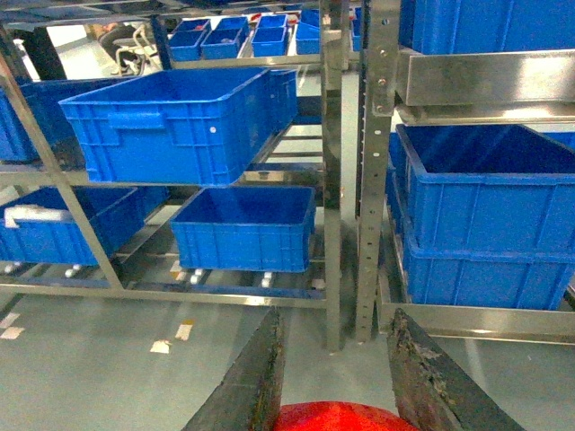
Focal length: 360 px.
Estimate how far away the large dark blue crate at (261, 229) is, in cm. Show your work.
True size: about 42.4 cm
Edge pixels: (172, 229), (313, 229)
Size in pixels = 313 - 172 = 141 px
Depth = focal length * true size / size in pixels = 360 * 42.4 / 141 = 108.3 cm
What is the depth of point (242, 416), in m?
0.063
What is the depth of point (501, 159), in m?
1.065
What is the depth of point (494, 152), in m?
1.082
